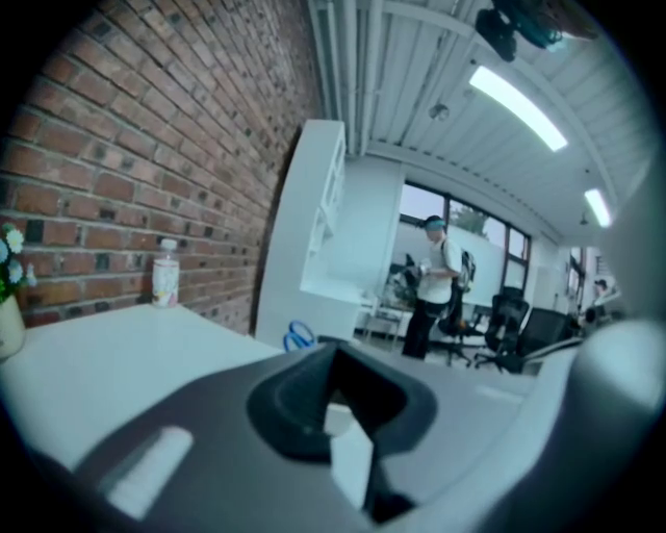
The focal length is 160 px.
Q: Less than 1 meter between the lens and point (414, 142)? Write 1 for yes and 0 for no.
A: 0
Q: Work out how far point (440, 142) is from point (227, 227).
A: 2.77 meters
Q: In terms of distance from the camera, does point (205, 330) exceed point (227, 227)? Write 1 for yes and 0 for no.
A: 0
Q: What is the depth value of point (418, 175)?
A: 2.21 meters
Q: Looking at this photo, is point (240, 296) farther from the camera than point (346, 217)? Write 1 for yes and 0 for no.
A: 0
